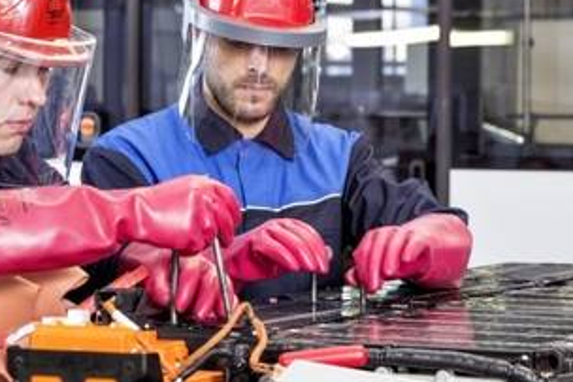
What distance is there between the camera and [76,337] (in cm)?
280

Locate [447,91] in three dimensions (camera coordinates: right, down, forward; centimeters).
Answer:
(66, -41, 761)

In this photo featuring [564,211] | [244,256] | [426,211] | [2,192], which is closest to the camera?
[2,192]

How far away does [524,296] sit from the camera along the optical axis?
378 centimetres

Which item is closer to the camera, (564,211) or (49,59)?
(49,59)

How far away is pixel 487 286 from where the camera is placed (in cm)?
400

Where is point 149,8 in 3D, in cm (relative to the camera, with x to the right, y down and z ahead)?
(-59, -79, 805)

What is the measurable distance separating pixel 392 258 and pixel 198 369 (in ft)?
3.31

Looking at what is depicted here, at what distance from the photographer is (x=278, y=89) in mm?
4033

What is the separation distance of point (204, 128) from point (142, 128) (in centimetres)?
14

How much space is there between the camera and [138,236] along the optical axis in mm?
2864

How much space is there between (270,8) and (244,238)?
68 centimetres

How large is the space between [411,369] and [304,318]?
21.0 inches

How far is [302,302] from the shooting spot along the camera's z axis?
11.9ft

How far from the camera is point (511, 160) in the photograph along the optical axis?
296 inches

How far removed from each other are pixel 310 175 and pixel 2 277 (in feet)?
4.14

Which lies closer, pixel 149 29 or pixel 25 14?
pixel 25 14

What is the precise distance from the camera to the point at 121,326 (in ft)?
9.25

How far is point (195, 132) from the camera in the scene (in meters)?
4.07

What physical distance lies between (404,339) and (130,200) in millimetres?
478

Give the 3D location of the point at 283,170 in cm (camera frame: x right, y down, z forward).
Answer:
(-1, -5, 412)

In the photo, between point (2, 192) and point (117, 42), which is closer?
point (2, 192)

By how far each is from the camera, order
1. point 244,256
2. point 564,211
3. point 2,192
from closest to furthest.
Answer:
point 2,192 → point 244,256 → point 564,211
